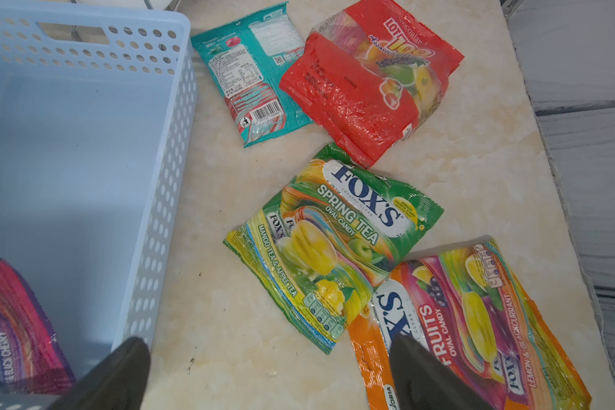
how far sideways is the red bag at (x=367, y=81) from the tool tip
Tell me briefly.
Best guess: 91 mm to the right.
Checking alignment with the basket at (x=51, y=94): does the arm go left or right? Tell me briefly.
left
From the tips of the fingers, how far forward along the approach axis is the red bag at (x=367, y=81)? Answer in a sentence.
That'd be 208 mm.
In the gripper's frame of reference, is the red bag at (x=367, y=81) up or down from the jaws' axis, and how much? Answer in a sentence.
You'd move 64 mm up.
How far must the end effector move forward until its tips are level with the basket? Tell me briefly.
Roughly 250 mm ahead of the tips.
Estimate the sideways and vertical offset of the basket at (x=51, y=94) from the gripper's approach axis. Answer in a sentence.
Shift 254 mm to the left and 47 mm up.
